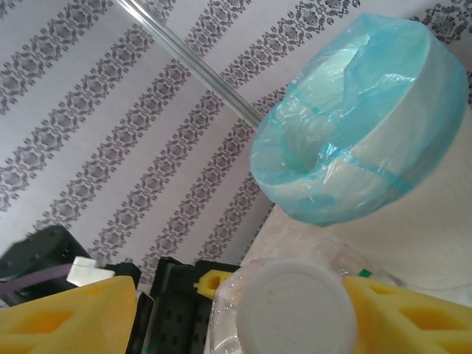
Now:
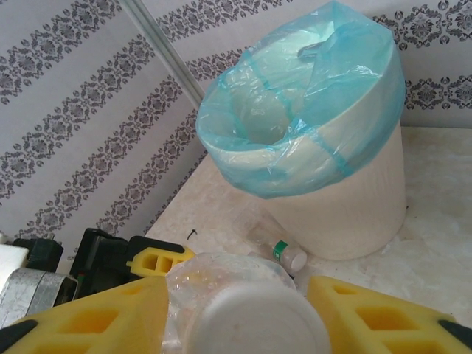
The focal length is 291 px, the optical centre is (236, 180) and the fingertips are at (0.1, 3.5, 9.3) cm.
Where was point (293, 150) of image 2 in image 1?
[329, 176]
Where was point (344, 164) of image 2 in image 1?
[396, 180]
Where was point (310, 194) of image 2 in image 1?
[368, 217]
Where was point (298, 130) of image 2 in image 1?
[329, 154]
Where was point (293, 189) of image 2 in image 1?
[346, 215]
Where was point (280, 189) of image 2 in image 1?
[333, 216]
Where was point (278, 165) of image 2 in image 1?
[318, 192]
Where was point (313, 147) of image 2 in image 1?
[351, 169]
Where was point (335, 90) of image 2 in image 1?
[367, 105]
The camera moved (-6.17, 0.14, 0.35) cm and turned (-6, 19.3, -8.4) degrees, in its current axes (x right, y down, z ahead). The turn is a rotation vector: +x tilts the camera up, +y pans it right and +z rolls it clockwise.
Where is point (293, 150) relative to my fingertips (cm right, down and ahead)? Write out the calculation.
Match in image 1: (329, 176)
Lens distortion: small
Corrected for the turn = (329, 176) rotated by (6, -19.3, 8.4) degrees = (230, 152)
Parallax in x = 230 − 293 = -63 px
Pixels from centre = 230 − 236 = -6 px
Depth = (focal length × move right − pixels from centre × move ahead) ÷ parallax = (291 × (-6.17) − (-6) × 0.35) ÷ (-63) = (-1795.47 − (-2.1)) ÷ (-63) = -1793.37 ÷ (-63) = 28.5 cm
Right of the camera = (x − centre x) × depth ÷ focal length = (293 − 236) × 28.5 ÷ 291 = 5.6 cm
Down from the camera = (y − centre y) × depth ÷ focal length = (150 − 180) × 28.5 ÷ 291 = -2.9 cm
From the fingertips = (right, down, depth) − fingertips = (5.6, -2.9, 28.5) − (0.1, 3.5, 9.3) = (5.5, -6.4, 19.2) cm
Between the fingers? no
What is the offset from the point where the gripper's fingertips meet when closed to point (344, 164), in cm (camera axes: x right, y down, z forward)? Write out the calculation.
Match in image 1: (396, 180)
Lens distortion: small
Corrected for the turn = (396, 180) rotated by (6, -19.3, 8.4) degrees = (286, 165)
Parallax in x = 286 − 344 = -58 px
Pixels from centre = 286 − 236 = 50 px
Depth = (focal length × move right − pixels from centre × move ahead) ÷ parallax = (291 × (-6.17) − 50 × 0.35) ÷ (-58) = (-1795.47 − 17.5) ÷ (-58) = -1812.97 ÷ (-58) = 31.3 cm
Right of the camera = (x − centre x) × depth ÷ focal length = (344 − 236) × 31.3 ÷ 291 = 11.6 cm
Down from the camera = (y − centre y) × depth ÷ focal length = (164 − 180) × 31.3 ÷ 291 = -1.7 cm
From the fingertips = (right, down, depth) − fingertips = (11.6, -1.7, 31.3) − (0.1, 3.5, 9.3) = (11.5, -5.2, 22.0) cm
Between the fingers? no
